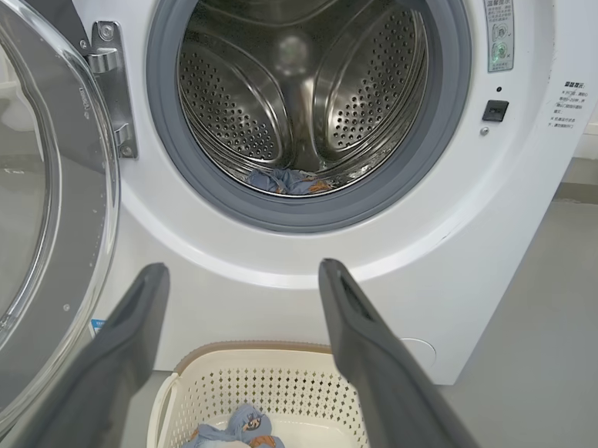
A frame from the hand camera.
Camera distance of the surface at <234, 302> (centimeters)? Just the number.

49.8

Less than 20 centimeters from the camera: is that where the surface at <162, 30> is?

No.

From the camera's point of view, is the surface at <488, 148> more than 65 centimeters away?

No.

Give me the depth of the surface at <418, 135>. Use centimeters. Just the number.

41.7

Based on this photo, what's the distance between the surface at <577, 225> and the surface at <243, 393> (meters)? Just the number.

1.077

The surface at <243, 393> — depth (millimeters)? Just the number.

540

